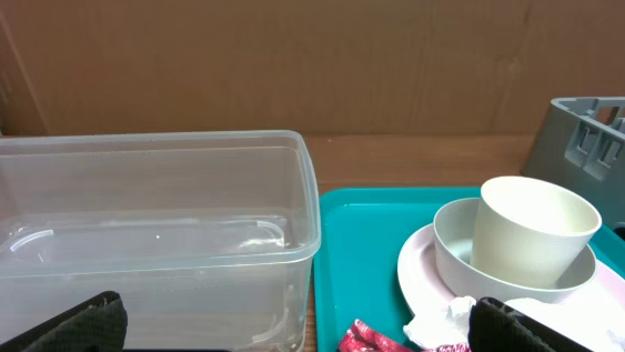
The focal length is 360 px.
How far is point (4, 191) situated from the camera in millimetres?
350

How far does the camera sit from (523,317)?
7.9 cm

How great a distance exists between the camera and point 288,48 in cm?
55.6

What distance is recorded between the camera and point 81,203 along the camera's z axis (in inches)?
14.85

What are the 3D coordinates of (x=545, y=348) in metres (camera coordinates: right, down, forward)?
(0.044, 0.033, 0.069)

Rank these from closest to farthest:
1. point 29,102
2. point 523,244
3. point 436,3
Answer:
point 523,244
point 436,3
point 29,102

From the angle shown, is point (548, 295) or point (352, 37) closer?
point (548, 295)

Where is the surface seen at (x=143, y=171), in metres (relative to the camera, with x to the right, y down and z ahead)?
(-0.175, -0.005, 0.367)

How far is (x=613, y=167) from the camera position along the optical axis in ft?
1.236

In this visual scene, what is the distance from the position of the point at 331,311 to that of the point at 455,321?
9.5 centimetres

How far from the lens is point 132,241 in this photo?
36.6cm

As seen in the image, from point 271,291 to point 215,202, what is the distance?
19.3cm

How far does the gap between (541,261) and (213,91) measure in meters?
0.503

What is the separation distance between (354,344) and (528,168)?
0.386 meters

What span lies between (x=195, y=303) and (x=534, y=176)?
0.461 m

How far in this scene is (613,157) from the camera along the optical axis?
381 millimetres

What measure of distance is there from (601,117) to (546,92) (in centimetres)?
11.7

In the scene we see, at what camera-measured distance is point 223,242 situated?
366mm

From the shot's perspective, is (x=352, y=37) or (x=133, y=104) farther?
(x=133, y=104)

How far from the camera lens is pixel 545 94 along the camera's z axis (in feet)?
1.967

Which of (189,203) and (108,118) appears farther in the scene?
(108,118)

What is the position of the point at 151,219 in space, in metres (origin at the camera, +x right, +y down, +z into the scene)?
(-0.182, 0.049, 0.398)

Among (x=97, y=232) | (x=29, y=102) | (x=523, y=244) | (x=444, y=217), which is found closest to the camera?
(x=523, y=244)
